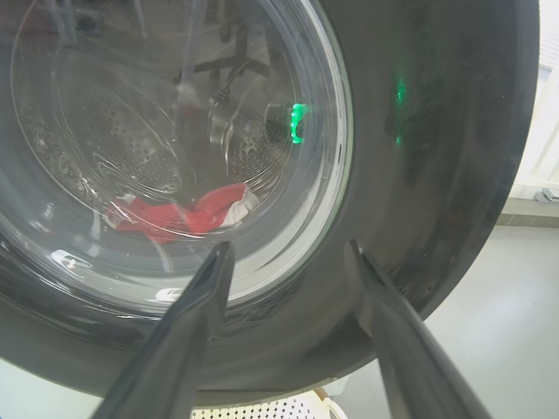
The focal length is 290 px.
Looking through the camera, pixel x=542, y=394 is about 55.6 centimeters away.
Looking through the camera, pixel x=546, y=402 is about 53.7 centimeters away.
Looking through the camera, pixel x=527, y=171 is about 149.8 centimeters away.
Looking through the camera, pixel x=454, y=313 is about 77.8 centimeters away.
